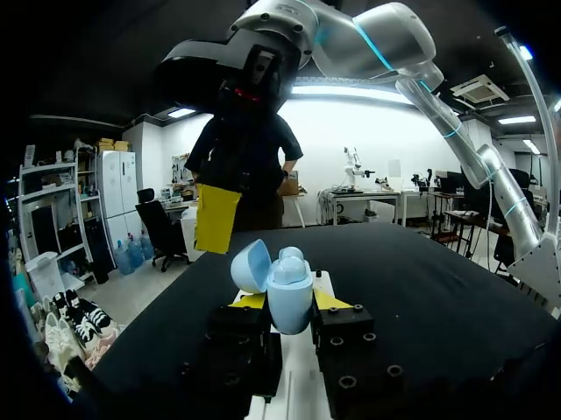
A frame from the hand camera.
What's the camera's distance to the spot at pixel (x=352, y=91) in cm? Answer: 239
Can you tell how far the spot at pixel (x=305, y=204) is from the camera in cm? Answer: 310
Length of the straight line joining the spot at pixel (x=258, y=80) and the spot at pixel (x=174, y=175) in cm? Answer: 390
